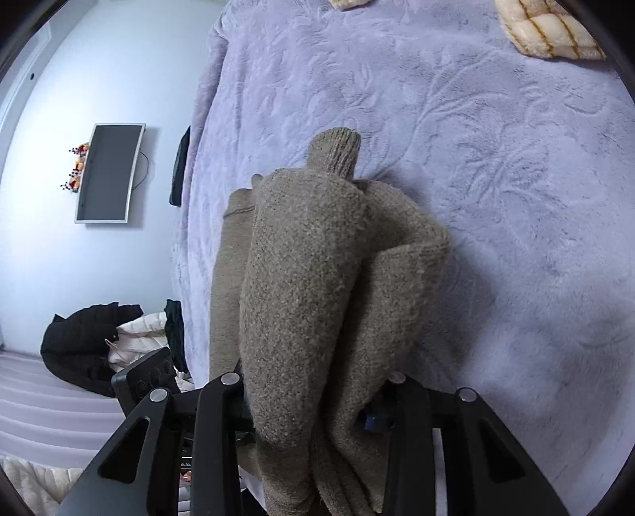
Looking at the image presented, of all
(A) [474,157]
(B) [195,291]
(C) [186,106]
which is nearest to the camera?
(A) [474,157]

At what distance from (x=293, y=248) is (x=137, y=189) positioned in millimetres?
1642

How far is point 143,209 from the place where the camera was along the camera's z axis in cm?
123.0

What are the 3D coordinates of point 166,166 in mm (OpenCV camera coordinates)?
(-954, -669, 1276)

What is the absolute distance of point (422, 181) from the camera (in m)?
0.11

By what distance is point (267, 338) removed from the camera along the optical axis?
2.80 inches

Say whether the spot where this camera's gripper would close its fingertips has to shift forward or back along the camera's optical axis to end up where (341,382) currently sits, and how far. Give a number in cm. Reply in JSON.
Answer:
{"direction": "back", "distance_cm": 5.6}

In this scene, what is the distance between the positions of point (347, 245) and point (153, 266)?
1607mm

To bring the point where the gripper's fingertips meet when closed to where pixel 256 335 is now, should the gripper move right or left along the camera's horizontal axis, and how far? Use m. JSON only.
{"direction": "left", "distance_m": 0.019}

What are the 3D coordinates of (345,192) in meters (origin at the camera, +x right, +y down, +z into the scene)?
(0.009, -0.022, 0.067)

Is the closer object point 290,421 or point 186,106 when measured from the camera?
point 290,421

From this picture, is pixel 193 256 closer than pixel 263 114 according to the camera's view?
No

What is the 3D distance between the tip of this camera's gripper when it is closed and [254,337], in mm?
60

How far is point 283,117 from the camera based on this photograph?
238 millimetres

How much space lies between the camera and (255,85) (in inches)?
12.28

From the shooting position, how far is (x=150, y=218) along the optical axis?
126.6 cm

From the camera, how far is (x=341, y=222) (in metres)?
0.07

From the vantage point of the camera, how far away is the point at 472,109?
86mm

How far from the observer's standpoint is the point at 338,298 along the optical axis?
0.07m

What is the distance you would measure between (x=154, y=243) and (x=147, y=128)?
795 mm

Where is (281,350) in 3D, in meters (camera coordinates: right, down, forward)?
(-0.009, 0.024, 0.068)

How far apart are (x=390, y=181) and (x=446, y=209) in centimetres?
4.0

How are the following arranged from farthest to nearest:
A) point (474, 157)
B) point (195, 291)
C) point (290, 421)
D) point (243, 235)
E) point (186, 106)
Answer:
point (186, 106) → point (195, 291) → point (243, 235) → point (474, 157) → point (290, 421)

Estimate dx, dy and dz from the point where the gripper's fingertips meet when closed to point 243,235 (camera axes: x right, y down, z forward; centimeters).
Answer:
(-5.8, -6.3, 6.1)

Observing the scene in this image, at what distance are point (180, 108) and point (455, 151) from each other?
6.029 feet

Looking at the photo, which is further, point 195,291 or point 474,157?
point 195,291

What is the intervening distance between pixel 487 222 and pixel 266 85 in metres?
0.35
